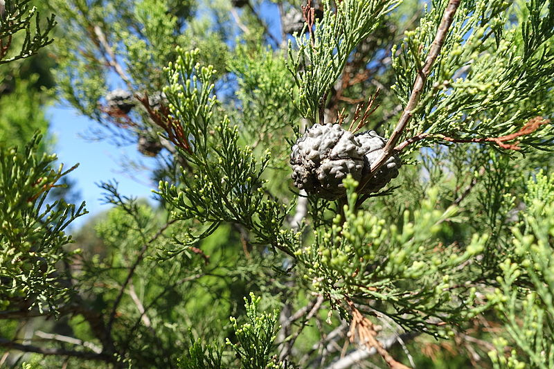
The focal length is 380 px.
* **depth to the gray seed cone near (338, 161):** 10.5 centimeters
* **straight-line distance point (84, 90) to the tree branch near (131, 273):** 13.8 centimeters
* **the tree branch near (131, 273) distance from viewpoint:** 18.3 centimeters
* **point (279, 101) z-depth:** 17.0 centimeters
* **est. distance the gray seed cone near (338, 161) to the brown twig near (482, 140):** 4.1 centimeters
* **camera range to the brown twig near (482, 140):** 10.7 centimeters
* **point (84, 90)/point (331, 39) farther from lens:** point (84, 90)
